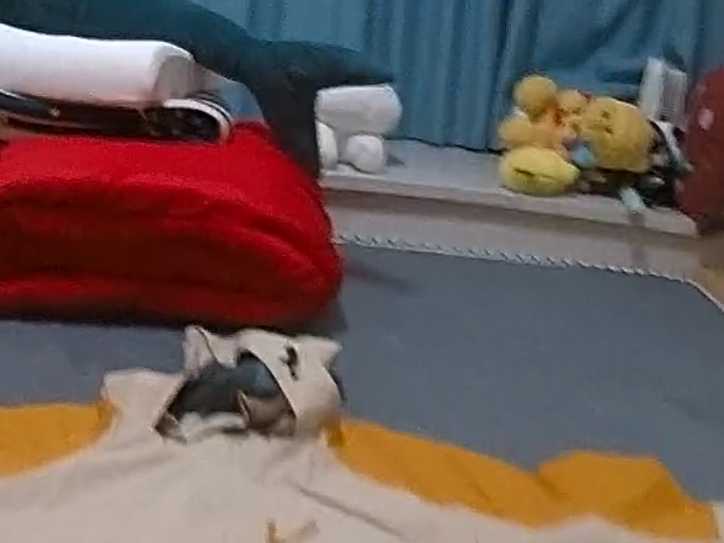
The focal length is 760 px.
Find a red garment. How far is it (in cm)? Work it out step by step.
Pixel: (206, 234)
Endpoints: (142, 142), (142, 317)
Apparent size = 317 − 142 = 175 px
True size ≈ 24.4 cm
Depth = focal length × true size ÷ apparent size = 760 × 24.4 ÷ 175 = 106.0 cm
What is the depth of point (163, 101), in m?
1.04
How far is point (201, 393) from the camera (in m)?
0.78
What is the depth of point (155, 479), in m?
0.68
